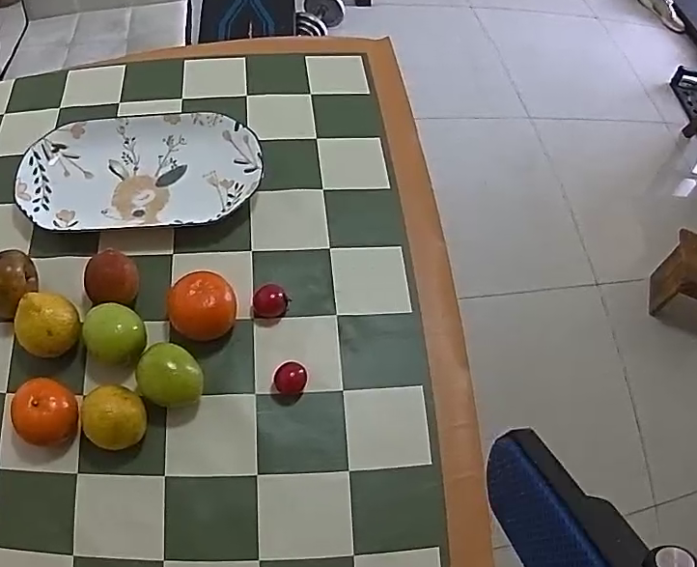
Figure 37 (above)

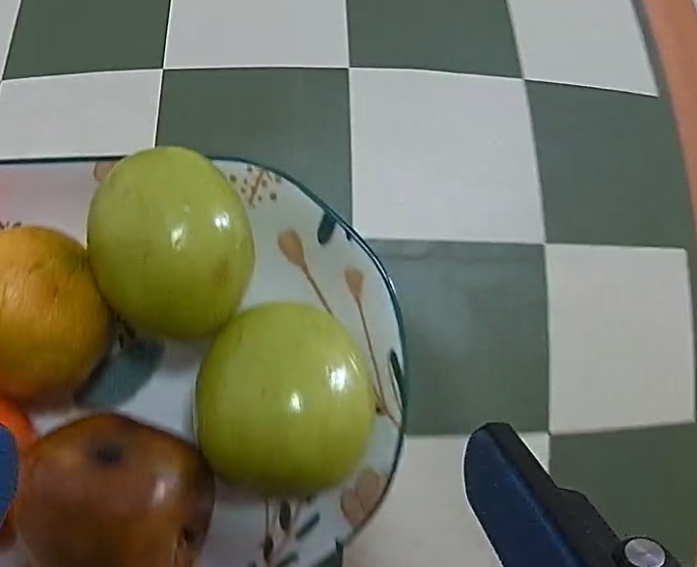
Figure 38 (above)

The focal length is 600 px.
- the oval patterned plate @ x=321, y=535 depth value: 18.1cm
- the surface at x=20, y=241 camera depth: 16.2cm
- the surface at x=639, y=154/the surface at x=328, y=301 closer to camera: the surface at x=328, y=301
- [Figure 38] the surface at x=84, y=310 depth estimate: 16.9cm
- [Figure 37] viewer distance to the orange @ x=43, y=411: 45.0cm
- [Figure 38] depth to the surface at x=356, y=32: 24.4cm
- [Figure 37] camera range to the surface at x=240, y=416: 51.2cm
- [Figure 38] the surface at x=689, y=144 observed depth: 24.8cm
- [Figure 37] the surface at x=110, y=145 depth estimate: 62.6cm
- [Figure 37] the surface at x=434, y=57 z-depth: 183.9cm
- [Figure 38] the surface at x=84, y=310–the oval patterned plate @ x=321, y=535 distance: 10.4cm
